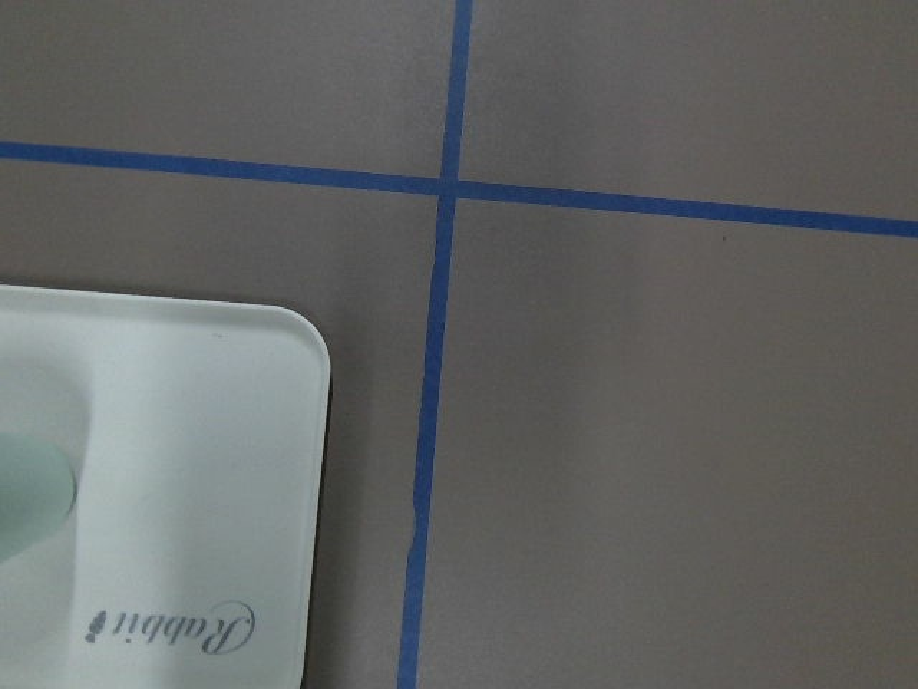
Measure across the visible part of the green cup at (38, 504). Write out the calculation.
Actual size ≈ 5.3 cm
Edge pixels: (38, 439), (38, 541)
Size in pixels = 541 − 439 = 102 px
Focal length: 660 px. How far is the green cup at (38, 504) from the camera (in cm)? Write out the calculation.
Distance from the camera = focal length × actual size ÷ size in pixels = 660 × 5.3 ÷ 102 = 34.3 cm
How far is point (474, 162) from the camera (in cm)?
38.8
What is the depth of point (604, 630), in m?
0.36
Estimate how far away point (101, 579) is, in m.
0.35
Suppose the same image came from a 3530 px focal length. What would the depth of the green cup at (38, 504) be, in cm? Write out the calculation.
Distance from the camera = focal length × actual size ÷ size in pixels = 3530 × 5.3 ÷ 102 = 183.4 cm
